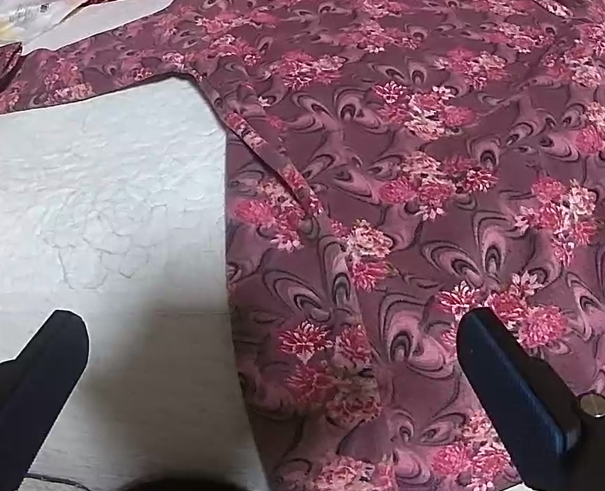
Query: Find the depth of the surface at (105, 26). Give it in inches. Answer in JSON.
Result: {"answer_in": 19.0}
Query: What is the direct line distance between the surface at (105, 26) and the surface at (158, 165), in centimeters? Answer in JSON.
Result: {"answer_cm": 32.7}
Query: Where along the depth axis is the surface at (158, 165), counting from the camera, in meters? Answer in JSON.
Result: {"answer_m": 0.302}
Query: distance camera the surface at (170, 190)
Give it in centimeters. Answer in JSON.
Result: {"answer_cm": 28.7}
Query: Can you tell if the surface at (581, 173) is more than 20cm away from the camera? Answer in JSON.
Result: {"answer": true}
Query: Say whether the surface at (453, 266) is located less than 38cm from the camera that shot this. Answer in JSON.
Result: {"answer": true}
